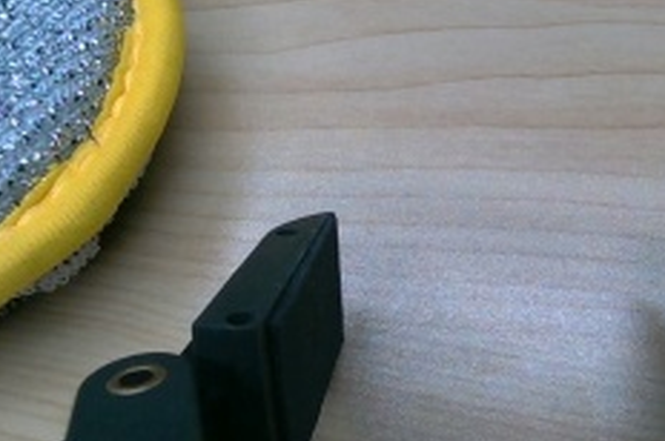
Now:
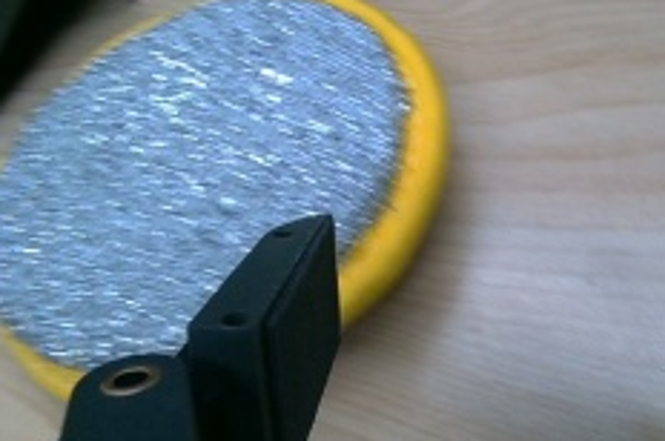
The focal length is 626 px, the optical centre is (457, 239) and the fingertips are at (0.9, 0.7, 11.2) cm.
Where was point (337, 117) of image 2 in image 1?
[16, 21]
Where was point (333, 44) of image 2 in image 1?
out of view
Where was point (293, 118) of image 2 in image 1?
out of view
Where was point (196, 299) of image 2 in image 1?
out of view
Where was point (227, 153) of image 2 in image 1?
out of view
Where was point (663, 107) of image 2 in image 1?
[459, 34]
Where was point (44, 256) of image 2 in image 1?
out of view
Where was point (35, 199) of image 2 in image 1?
out of view
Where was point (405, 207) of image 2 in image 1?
[110, 138]
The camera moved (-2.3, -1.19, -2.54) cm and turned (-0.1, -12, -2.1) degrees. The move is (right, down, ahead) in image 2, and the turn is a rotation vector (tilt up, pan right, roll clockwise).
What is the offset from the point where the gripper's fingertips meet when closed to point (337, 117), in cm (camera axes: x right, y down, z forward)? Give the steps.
In image 1: (16, 21)
Lens distortion: small
Without the rotation = (16, 21) rotated by (0.1, 12, 2.1) degrees = (196, 32)
Shift in x = 196 - 337 = -141 px
Pixels from centre = 196 - 457 = -261 px
Depth = (focal length · move right - pixels from centre · move ahead) / shift = (626 · (-2.3) - (-261) · (-2.54)) / (-141) = (-1439.8 - 662.94) / (-141) = -2102.74 / (-141) = 14.9 cm
Right of the camera = (x - centre x) · depth / focal length = (337 - 457) · 14.9 / 626 = -2.9 cm
Down from the camera = (y - centre y) · depth / focal length = (117 - 239) · 14.9 / 626 = -2.9 cm
From the fingertips = (right, down, depth) - fingertips = (-2.9, -2.9, 14.9) - (0.9, 0.7, 11.2) = (-3.8, -3.6, 3.7) cm
Is that point where the fingertips would close? no
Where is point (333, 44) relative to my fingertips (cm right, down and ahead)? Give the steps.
In image 1: out of view, so can't triangulate
Depth by eye ≈ 15.8 cm
Right of the camera = (x - centre x) · depth / focal length = (333 - 457) · 15.8 / 626 = -3.1 cm
Down from the camera = (y - centre y) · depth / focal length = (44 - 239) · 15.8 / 626 = -4.9 cm
From the fingertips = (right, down, depth) - fingertips = (-3.1, -4.9, 15.8) - (0.9, 0.7, 11.2) = (-4.0, -5.6, 4.6) cm
Is that point where the fingertips would close? no
